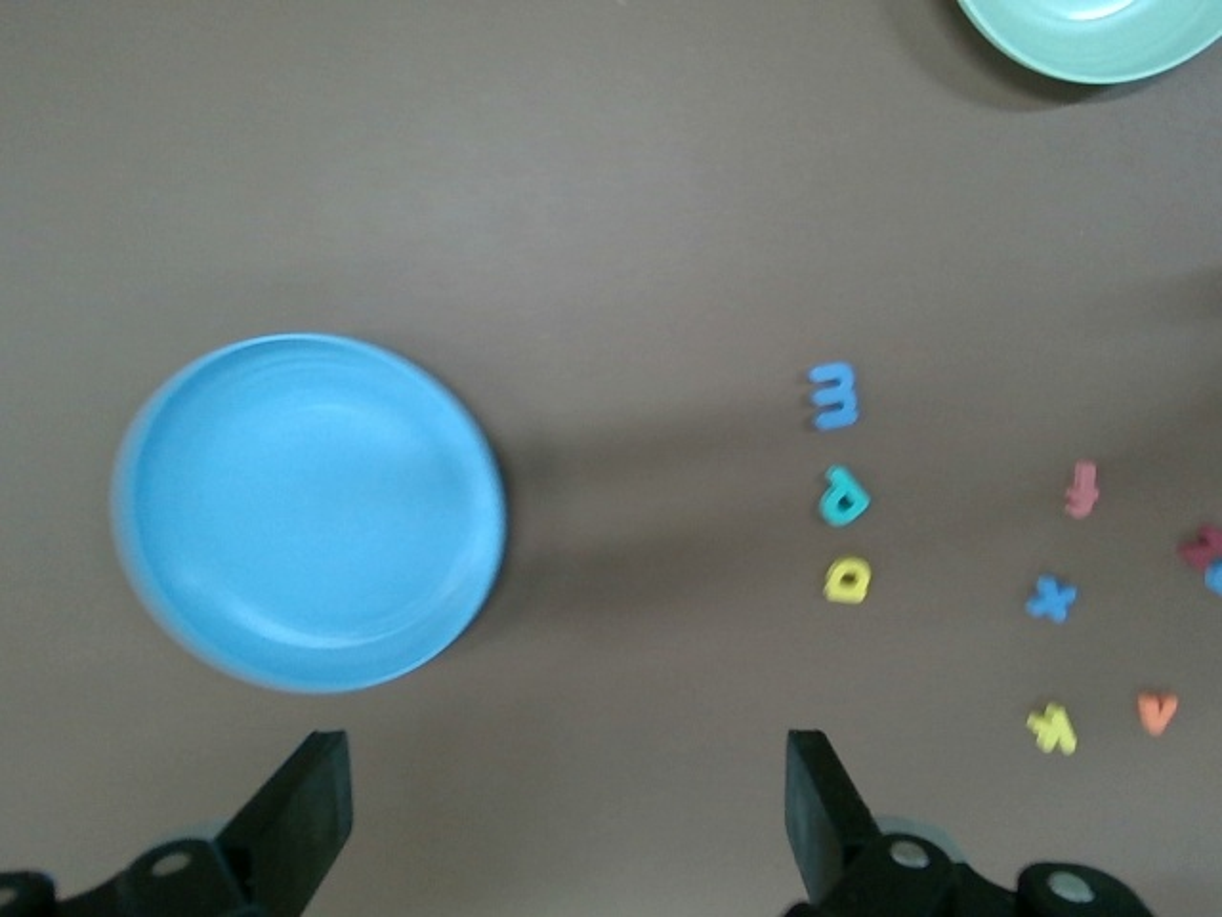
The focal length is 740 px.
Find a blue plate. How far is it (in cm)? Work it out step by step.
Position in the image: (308, 497)
Opposite edges: (309, 335), (309, 690)
Size in the image = 690 - 335 = 355 px
Real size ≈ 19.6 cm
Depth = focal length · real size / size in the image = 740 · 19.6 / 355 = 40.9 cm
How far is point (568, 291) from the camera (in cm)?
40.7
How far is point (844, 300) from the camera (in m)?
0.42
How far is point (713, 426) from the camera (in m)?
0.43
